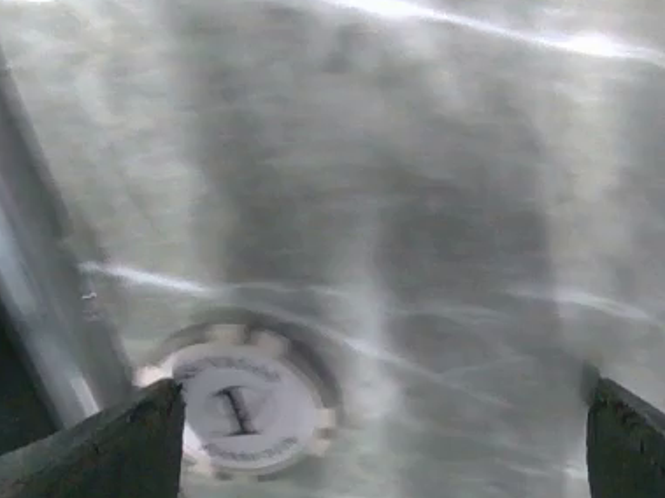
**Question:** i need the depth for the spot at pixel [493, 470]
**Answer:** 0.153 meters

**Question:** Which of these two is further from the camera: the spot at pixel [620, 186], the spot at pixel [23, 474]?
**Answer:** the spot at pixel [620, 186]

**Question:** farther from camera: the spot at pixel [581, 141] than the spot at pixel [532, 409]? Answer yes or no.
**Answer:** no

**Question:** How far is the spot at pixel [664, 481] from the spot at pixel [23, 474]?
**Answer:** 0.082 meters

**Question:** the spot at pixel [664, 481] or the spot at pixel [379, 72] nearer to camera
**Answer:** the spot at pixel [664, 481]

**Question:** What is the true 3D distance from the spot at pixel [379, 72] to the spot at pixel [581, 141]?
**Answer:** 0.033 meters

